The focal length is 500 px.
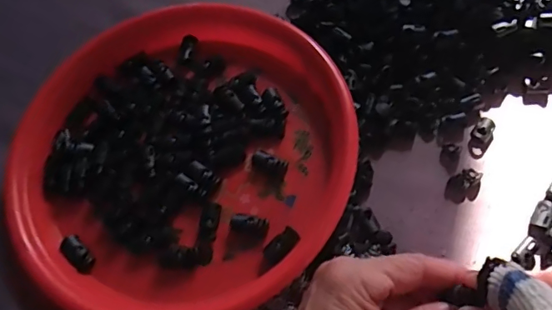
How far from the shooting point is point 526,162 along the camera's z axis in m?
0.36

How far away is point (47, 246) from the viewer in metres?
0.38

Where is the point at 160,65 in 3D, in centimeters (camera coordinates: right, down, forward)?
(-9.7, -7.7, 42.9)

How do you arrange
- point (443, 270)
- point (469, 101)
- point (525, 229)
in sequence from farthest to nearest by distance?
1. point (469, 101)
2. point (525, 229)
3. point (443, 270)

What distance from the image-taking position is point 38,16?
47.5cm

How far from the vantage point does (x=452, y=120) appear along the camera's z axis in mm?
383

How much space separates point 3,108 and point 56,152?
8.7cm

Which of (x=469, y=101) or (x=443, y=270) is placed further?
(x=469, y=101)

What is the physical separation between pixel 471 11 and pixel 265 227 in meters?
0.24

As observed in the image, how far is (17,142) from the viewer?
1.338 feet

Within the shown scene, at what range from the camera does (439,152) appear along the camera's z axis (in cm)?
38.1

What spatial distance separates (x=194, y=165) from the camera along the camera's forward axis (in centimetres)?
39.2

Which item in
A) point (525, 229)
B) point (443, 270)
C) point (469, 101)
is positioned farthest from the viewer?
point (469, 101)

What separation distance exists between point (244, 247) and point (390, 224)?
0.11m

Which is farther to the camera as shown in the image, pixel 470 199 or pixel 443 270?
pixel 470 199

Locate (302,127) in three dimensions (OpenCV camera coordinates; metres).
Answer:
(0.022, -0.023, 0.402)

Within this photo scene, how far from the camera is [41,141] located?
0.42 m

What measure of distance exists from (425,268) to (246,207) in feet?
0.54

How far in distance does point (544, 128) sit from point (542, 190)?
0.05 meters

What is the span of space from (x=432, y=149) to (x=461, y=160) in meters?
0.02

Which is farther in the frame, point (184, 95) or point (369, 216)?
point (184, 95)

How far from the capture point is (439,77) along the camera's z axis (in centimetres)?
39.1

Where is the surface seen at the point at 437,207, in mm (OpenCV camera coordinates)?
(121, 39, 367)
